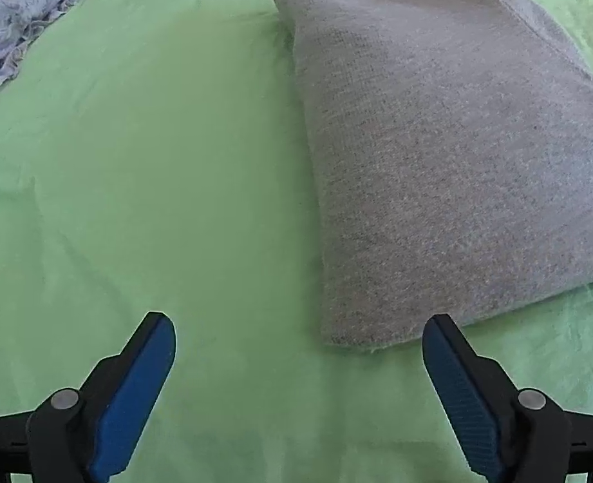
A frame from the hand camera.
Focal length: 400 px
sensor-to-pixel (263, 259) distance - 19.9 centimetres.
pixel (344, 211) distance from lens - 16.5 centimetres.
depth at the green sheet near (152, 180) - 23.4 centimetres.
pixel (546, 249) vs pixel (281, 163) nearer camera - Pixel (546, 249).
